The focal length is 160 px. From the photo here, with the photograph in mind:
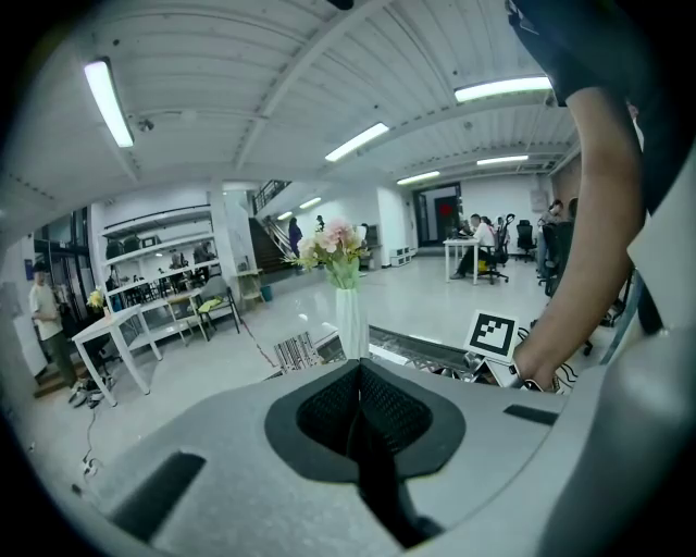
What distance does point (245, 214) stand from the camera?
4301 millimetres

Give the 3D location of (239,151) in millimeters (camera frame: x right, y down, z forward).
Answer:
(-1942, -2164, 2031)

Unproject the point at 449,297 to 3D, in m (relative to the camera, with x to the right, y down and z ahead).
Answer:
(1.407, 0.272, 2.230)

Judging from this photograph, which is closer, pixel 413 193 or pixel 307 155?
pixel 307 155

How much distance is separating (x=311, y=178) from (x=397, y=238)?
3002 millimetres

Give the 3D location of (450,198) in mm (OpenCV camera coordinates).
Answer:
(3181, -2672, 4671)

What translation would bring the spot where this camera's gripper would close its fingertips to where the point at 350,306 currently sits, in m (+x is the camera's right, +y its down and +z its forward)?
(-0.016, 0.003, 0.230)

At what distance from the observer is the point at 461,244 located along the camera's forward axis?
2.466 meters

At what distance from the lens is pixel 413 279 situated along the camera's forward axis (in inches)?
133.06

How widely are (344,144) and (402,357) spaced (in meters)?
2.876

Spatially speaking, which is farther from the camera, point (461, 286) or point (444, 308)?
point (461, 286)

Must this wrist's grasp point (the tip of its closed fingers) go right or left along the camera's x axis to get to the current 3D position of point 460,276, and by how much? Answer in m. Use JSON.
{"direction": "right", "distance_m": 2.127}

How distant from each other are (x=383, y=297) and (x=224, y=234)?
301.2 centimetres

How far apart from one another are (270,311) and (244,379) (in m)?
1.533

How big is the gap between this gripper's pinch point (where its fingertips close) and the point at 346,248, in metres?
0.258

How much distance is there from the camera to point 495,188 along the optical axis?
3.659 metres

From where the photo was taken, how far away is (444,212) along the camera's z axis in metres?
4.894

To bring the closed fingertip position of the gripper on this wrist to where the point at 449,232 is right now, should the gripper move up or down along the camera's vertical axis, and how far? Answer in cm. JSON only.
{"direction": "up", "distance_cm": 105.3}

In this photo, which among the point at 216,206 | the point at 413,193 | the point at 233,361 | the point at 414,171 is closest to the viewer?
the point at 233,361

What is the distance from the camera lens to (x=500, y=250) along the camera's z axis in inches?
103.28

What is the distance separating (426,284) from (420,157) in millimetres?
3205

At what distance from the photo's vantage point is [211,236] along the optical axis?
2.056 m

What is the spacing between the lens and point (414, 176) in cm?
375.4

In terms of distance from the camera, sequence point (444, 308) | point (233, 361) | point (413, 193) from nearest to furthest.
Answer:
1. point (233, 361)
2. point (444, 308)
3. point (413, 193)

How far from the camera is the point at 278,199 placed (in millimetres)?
4698

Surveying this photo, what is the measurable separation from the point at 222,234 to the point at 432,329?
138.92 inches
